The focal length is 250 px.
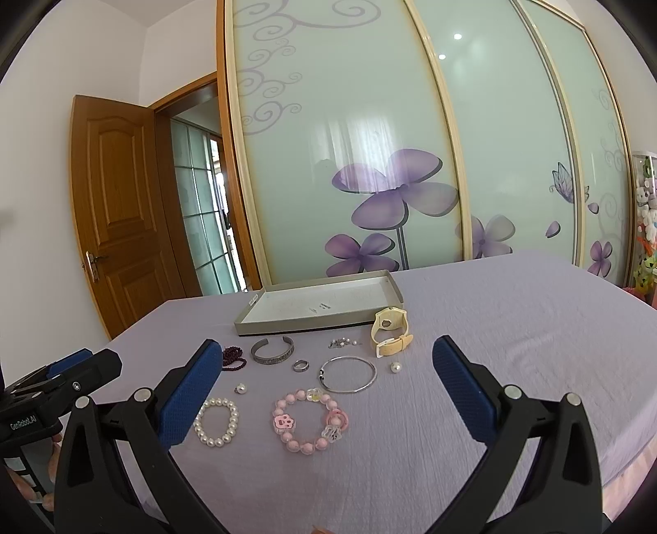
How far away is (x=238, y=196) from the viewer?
90.8 centimetres

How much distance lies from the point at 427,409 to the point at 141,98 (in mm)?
2577

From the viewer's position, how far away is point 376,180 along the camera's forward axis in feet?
2.880

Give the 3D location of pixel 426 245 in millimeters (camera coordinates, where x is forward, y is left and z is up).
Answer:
(930, -383, 83)

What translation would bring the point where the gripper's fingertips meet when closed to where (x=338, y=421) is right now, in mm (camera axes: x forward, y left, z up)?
(82, -9, -112)

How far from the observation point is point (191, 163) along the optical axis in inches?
86.99

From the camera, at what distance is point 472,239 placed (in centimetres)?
89.8

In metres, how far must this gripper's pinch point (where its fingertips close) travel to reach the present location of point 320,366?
0.210

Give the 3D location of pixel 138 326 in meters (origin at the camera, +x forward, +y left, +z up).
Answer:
(0.527, 0.511, -0.161)

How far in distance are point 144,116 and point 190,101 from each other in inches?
16.24

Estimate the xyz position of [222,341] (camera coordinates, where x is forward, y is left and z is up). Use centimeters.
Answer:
(41.7, 19.1, -13.5)

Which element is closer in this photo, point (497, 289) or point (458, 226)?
point (497, 289)

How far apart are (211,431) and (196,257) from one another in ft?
7.451

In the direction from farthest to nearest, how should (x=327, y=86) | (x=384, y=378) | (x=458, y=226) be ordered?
(x=458, y=226)
(x=327, y=86)
(x=384, y=378)

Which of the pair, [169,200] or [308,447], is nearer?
[308,447]

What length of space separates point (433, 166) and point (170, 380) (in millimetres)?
987

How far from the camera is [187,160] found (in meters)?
2.120

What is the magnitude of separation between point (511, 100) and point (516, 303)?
1.032 meters

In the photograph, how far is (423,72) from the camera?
2.392 feet

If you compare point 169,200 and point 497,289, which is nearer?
point 497,289

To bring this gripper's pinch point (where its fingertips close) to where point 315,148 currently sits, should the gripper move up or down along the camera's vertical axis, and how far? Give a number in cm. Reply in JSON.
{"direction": "up", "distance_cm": 46.9}

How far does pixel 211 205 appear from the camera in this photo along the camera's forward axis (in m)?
2.596

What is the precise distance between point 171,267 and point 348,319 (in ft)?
5.643

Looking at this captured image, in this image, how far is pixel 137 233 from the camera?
130.6 cm

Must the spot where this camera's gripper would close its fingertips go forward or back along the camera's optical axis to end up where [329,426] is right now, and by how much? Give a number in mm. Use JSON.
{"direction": "forward", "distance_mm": 79}

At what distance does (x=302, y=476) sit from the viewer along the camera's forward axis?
15.9 centimetres

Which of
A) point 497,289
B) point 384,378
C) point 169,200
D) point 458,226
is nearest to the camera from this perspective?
point 384,378
